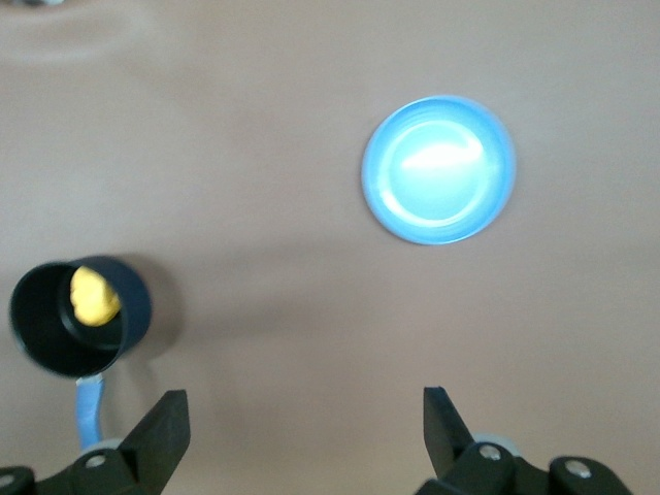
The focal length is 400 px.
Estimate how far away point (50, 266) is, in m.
0.56
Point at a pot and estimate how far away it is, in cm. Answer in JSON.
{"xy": [41, 341], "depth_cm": 59.3}
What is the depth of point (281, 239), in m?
0.59
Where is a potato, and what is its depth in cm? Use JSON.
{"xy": [94, 295], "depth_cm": 58.0}
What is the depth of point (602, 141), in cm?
53.4
